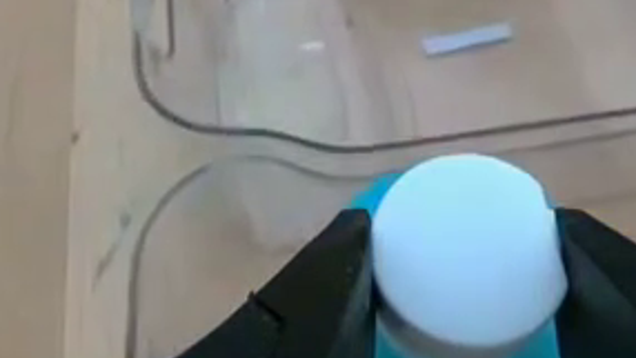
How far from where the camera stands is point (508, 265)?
0.09 meters

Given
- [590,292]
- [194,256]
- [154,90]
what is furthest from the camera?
[154,90]

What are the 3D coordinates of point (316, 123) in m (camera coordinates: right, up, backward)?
(0.000, 0.026, -0.329)

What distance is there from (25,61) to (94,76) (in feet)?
0.12

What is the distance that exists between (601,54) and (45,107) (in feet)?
0.87

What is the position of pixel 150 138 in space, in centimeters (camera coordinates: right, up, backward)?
(-7.4, 1.9, -33.0)

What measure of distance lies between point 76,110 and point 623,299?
0.30 m

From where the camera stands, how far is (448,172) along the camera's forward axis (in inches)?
3.83

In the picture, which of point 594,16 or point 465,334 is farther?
point 594,16

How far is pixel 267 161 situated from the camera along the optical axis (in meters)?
0.32

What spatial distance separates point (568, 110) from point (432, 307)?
0.26m

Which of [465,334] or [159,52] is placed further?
[159,52]

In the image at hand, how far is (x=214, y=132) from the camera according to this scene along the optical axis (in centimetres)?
32.9

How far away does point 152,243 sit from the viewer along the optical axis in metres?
0.30

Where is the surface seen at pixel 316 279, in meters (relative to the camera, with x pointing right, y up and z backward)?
(0.000, -0.011, -0.081)

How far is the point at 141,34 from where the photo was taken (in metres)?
0.36

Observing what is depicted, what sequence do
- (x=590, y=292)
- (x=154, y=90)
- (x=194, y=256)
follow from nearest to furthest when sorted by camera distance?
1. (x=590, y=292)
2. (x=194, y=256)
3. (x=154, y=90)

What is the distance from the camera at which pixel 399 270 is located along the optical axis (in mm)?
91

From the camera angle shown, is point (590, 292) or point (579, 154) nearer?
point (590, 292)

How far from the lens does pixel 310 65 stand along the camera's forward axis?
1.130 feet

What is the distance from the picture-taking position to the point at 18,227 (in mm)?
312

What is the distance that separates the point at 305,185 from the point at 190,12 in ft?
0.39

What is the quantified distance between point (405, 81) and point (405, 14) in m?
0.04
